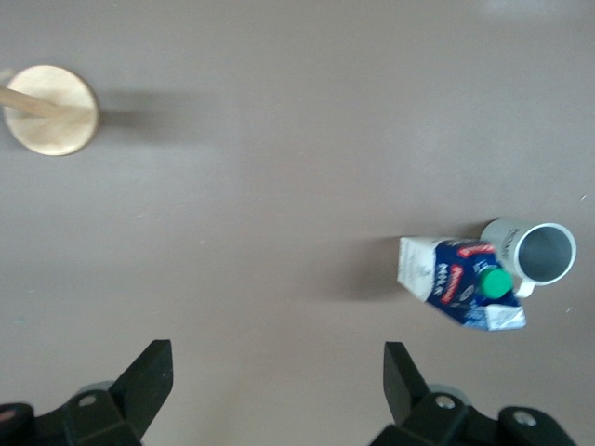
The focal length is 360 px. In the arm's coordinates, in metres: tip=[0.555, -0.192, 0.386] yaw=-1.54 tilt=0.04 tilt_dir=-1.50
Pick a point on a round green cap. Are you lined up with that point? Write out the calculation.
Round green cap: at (495, 279)
Spot straight below the gripper: (283, 245)
Error right in the picture: about 0.217 m
Error up in the picture: about -0.013 m
Picture right, in the arm's axes = (cos(yaw), sin(yaw)) = (cos(-1.54), sin(-1.54)) = (0.031, -1.000)
Picture up, in the arm's axes = (-sin(yaw), cos(yaw)) = (1.000, 0.031)
Move = error right * picture right + error up * picture up = 0.217 * (0.031, -1.000) + (-0.013) * (1.000, 0.031) = (-0.006, -0.217) m
Target = tip + move = (0.555, -0.192) + (-0.006, -0.217) = (0.549, -0.409) m
Distance to move = sqrt((-0.006)^2 + (-0.217)^2) = 0.217 m
Lined up (within 0.02 m)? 0.217 >= 0.02, so no
